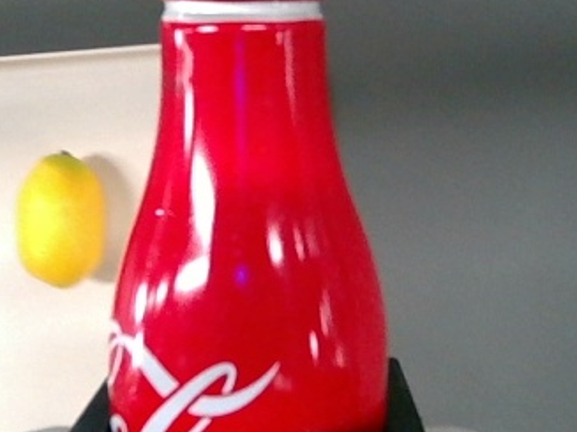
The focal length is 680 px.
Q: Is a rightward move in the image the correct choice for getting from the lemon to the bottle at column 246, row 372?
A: Yes
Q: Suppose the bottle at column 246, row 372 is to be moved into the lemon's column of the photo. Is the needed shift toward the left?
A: Yes
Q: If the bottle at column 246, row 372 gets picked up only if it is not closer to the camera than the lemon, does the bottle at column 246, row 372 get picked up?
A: No
